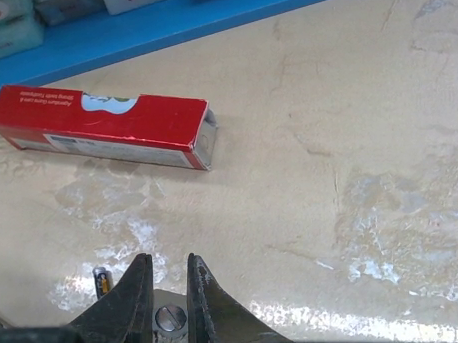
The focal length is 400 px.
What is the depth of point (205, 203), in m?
0.30
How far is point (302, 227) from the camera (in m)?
0.27
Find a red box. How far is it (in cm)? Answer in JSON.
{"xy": [159, 130], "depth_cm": 27.8}
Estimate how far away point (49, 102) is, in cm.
31.5
